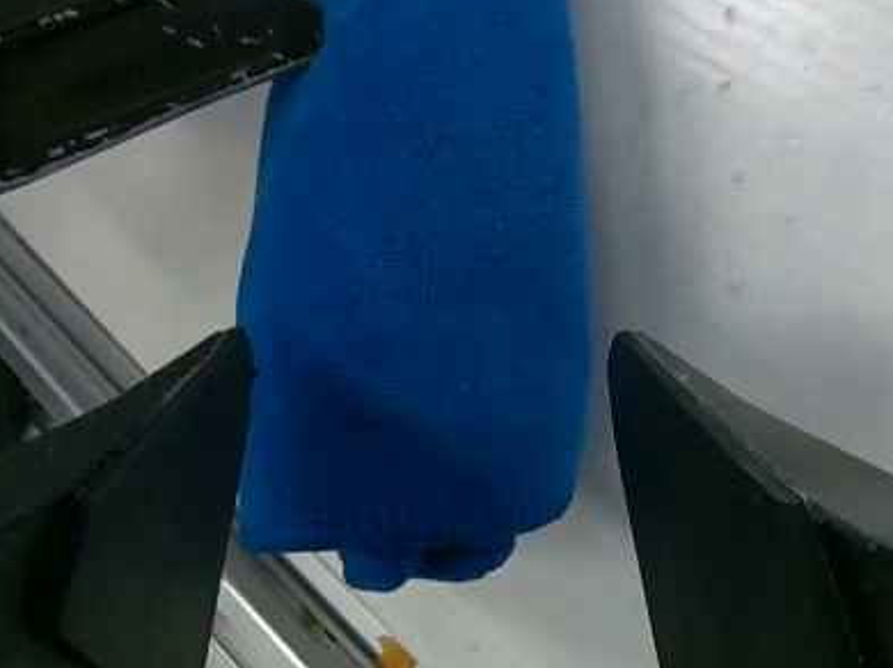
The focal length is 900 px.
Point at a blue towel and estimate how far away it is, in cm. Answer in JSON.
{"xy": [411, 309], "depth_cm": 16.1}
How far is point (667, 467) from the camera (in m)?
0.12
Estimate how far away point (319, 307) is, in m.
0.17
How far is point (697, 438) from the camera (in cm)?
10.4
